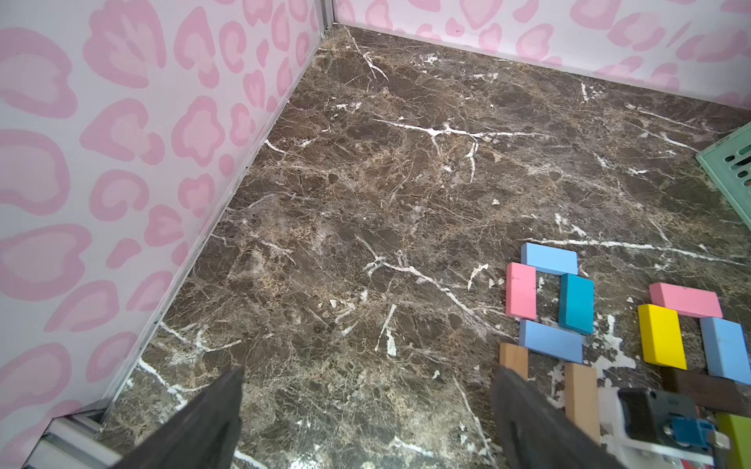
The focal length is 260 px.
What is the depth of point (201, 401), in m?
0.073
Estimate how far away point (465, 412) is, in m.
0.283
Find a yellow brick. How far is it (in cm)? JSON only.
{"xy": [660, 339], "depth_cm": 29.0}
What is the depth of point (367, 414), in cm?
28.5
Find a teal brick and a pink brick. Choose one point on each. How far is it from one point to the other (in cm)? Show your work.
Teal brick: at (575, 302), depth: about 30.7 cm
Pink brick: at (521, 290), depth: about 31.4 cm
Gap across the image: about 6.2 cm
Depth gap = 31.4 - 30.7 = 0.7 cm
Distance = sqrt(gap across the image^2 + depth gap^2) = sqrt(6.2^2 + 0.7^2) = 6.2 cm
